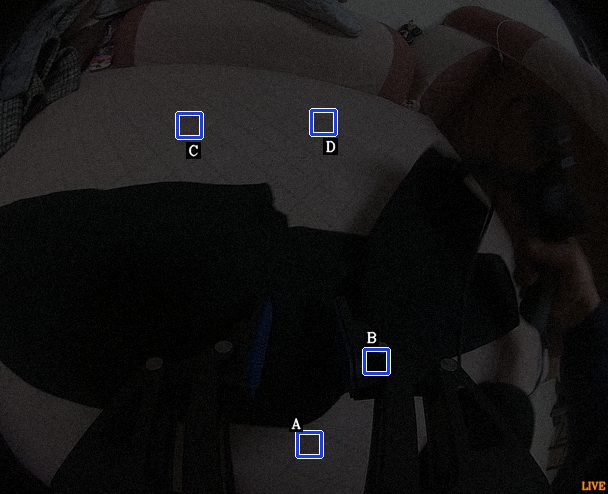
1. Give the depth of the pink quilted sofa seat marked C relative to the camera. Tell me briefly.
About 0.217 m from the camera.
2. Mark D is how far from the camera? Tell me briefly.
Roughly 0.291 m from the viewpoint.
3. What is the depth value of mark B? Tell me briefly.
Somewhere near 0.071 m.
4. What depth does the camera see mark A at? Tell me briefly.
0.107 m, roughly.
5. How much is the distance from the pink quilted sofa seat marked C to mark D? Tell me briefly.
About 0.178 m.
